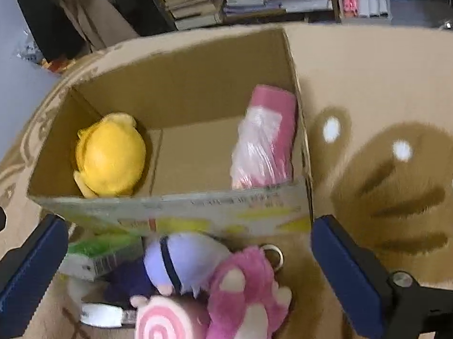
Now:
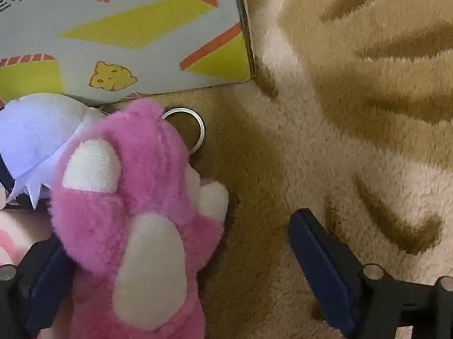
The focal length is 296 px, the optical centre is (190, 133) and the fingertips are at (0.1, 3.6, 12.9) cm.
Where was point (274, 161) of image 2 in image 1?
[319, 279]
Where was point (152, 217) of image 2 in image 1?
[256, 304]
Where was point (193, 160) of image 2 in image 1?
[275, 275]
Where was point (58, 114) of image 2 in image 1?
[209, 249]
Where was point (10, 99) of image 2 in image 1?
[169, 232]
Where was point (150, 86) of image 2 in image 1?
[256, 234]
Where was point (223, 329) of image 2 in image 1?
out of view
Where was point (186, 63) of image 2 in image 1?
[278, 226]
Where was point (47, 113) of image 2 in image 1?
[203, 248]
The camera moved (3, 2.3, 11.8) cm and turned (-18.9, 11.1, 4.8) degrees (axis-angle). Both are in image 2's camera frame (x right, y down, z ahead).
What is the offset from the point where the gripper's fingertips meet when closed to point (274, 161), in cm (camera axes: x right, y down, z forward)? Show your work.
Same point in image 1: (319, 279)
Lens distortion: too large to triangulate
Depth by eye ≈ 12.8 cm
Right of the camera ≈ 3.8 cm
Down from the camera ≈ 1.3 cm
From the fingertips = (right, down, depth) − fingertips = (3.8, 1.3, 12.8) − (0.1, 3.6, 12.9) = (3.7, -2.3, -0.1) cm
Between the fingers? no
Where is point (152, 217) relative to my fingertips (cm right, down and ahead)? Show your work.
Same point in image 1: (256, 304)
Lens distortion: too large to triangulate
Depth by eye ≈ 9.3 cm
Right of the camera = (x − centre x) × depth / focal length = (152 − 190) × 9.3 / 296 = -1.2 cm
Down from the camera = (y − centre y) × depth / focal length = (217 − 133) × 9.3 / 296 = 2.6 cm
From the fingertips = (right, down, depth) − fingertips = (-1.2, 2.6, 9.3) − (0.1, 3.6, 12.9) = (-1.3, -1.0, -3.6) cm
Between the fingers? no
